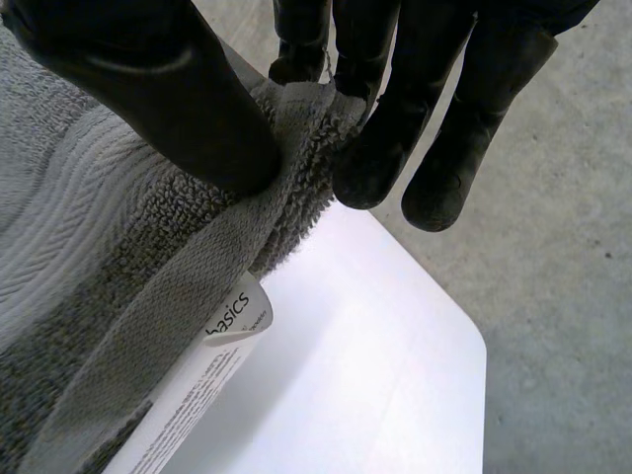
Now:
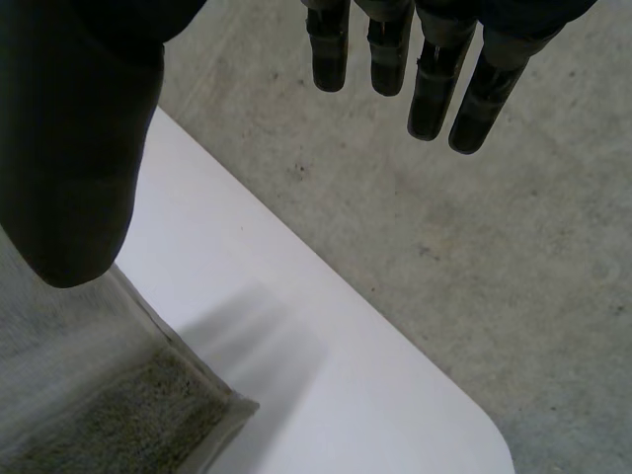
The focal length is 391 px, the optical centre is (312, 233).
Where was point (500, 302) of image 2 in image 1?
[494, 232]
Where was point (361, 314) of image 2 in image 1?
[375, 235]
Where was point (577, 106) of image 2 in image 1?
[584, 57]
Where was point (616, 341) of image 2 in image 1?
[589, 269]
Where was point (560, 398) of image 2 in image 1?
[536, 313]
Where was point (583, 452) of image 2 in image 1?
[548, 356]
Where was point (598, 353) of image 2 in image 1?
[573, 278]
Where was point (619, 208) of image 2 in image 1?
[609, 155]
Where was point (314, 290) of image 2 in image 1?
[336, 212]
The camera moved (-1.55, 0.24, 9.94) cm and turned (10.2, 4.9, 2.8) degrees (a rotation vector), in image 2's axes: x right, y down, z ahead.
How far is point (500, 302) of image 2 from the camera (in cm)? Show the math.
Match in image 1: (494, 232)
Lens distortion: small
Without the rotation = (494, 232) rotated by (-10.2, -4.9, -2.8) degrees = (458, 293)
Shift in x = 458 - 500 = -42 px
Pixels from centre = 458 - 312 = 146 px
Depth = (focal length × move right - pixels from centre × move ahead) / shift = (391 × (-1.55) - 146 × 9.94) / (-42) = (-606.05 - 1451.24) / (-42) = -2057.29 / (-42) = 49.0 cm
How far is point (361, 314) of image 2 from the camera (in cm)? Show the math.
Match in image 1: (375, 235)
Lens distortion: small
Without the rotation = (375, 235) rotated by (-10.2, -4.9, -2.8) degrees = (343, 303)
Shift in x = 343 - 361 = -18 px
Pixels from centre = 343 - 312 = 31 px
Depth = (focal length × move right - pixels from centre × move ahead) / shift = (391 × (-1.55) - 31 × 9.94) / (-18) = (-606.05 - 308.14) / (-18) = -914.19 / (-18) = 50.8 cm
